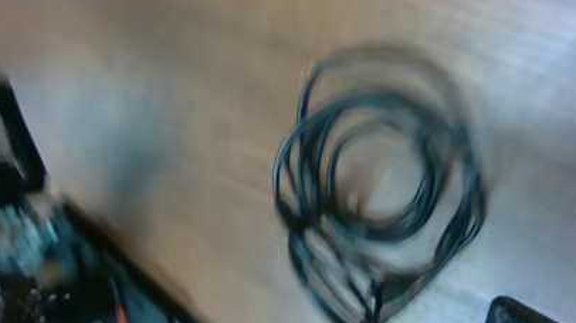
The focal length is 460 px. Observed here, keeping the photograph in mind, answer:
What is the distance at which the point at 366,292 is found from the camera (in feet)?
1.163

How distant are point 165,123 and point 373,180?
228 mm

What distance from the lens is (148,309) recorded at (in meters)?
0.486

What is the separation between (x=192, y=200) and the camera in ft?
1.479

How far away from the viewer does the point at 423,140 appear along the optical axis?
31.3cm

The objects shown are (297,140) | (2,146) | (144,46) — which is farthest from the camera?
(144,46)

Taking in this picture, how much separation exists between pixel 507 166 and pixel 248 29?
0.222 m

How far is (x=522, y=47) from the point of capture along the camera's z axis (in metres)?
0.272

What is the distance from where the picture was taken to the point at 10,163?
310 millimetres

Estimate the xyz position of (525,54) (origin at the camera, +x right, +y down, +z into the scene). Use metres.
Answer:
(0.137, -0.062, 0.272)

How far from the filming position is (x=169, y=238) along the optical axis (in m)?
0.480

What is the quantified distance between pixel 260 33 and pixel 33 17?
0.381 meters

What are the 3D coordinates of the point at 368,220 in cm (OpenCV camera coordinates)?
(5.9, 4.3, 34.6)

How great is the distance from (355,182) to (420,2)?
0.434ft

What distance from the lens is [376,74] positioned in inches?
12.76

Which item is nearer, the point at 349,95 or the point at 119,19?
the point at 349,95

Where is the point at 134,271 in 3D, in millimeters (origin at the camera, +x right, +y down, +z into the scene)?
(-172, 123, 507)

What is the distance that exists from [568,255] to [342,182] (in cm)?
14.9

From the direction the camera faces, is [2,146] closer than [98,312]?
Yes

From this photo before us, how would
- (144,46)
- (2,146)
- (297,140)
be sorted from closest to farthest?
(2,146) < (297,140) < (144,46)

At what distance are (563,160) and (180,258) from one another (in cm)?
35.2

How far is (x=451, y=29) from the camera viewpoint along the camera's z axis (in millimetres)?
292
